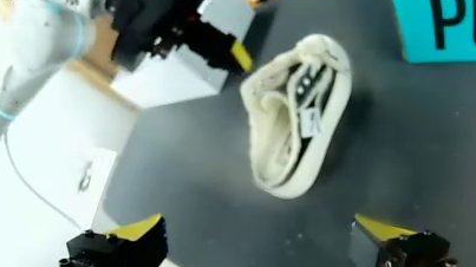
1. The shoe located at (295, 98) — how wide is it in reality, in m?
It measures about 0.132 m.
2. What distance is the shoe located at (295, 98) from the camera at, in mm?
The depth is 291 mm.
